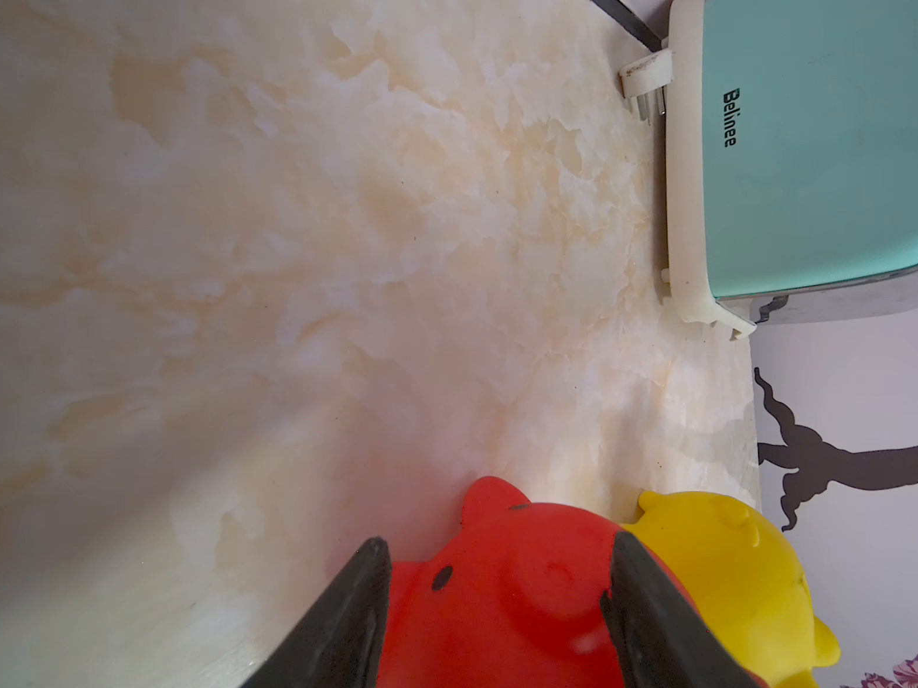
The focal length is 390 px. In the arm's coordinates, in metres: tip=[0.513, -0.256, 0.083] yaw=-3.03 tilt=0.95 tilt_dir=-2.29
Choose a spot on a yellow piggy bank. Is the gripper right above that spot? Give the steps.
Yellow piggy bank: at (737, 566)
Where the gripper would land: (364, 502)
Gap right in the picture: about 0.187 m
Gap up in the picture: about -0.056 m
Picture right, in the arm's axes = (cos(yaw), sin(yaw)) = (cos(-3.03), sin(-3.03)) = (-0.994, -0.111)
Picture up, in the arm's axes = (-sin(yaw), cos(yaw)) = (0.111, -0.994)
Move = gap right * picture right + gap up * picture up = 0.187 * (-0.994, -0.111) + (-0.056) * (0.111, -0.994) = (-0.192, 0.035) m
Target = tip + move = (0.513, -0.256) + (-0.192, 0.035) = (0.321, -0.221) m
Length of the move = sqrt((-0.192)^2 + 0.035^2) = 0.195 m
Lined up (within 0.02 m)? 0.195 >= 0.02, so no
